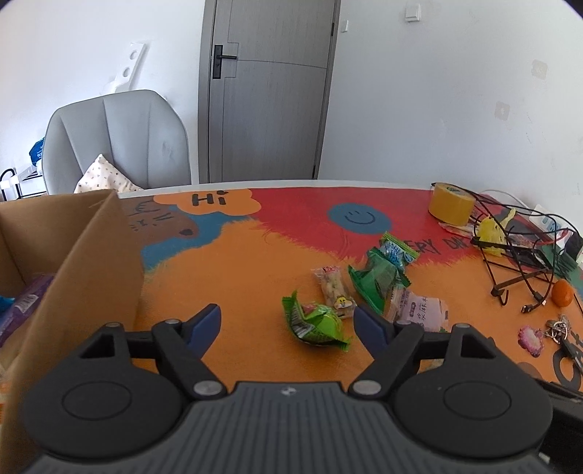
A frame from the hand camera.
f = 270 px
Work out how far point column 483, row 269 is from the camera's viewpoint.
11.8 inches, roughly.
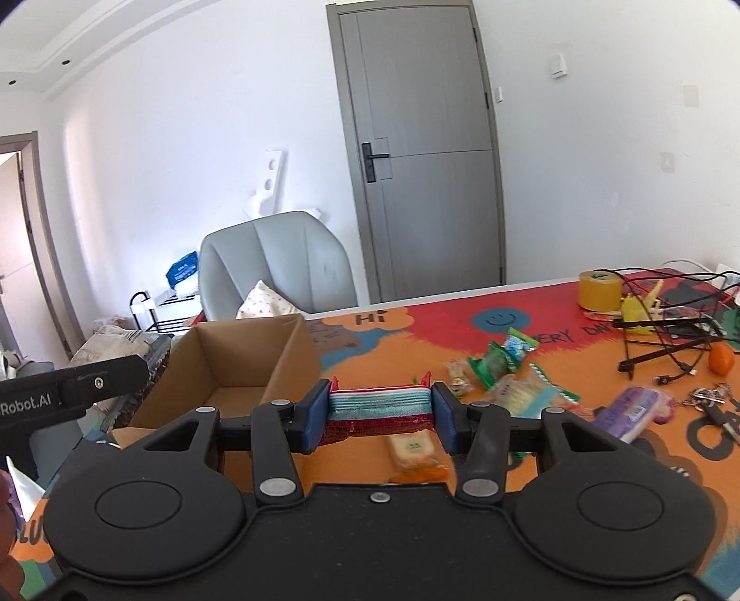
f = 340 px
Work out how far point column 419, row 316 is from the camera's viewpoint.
22.8 inches, roughly.
